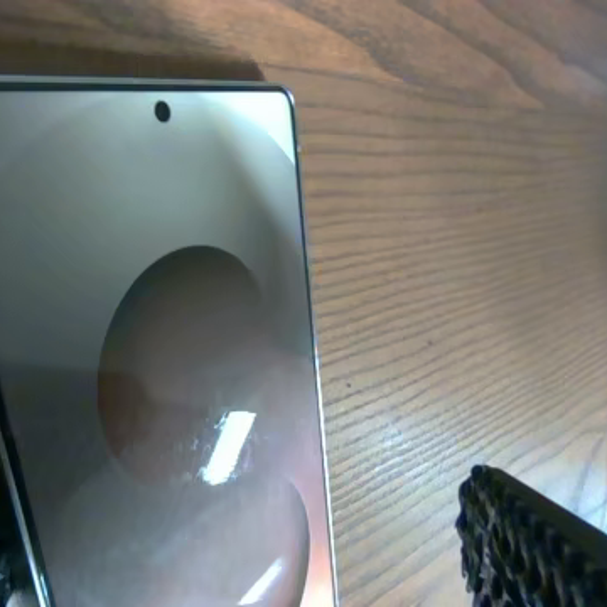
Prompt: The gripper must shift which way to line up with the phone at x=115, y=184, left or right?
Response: Left

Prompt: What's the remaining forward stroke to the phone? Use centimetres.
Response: 1.6 centimetres

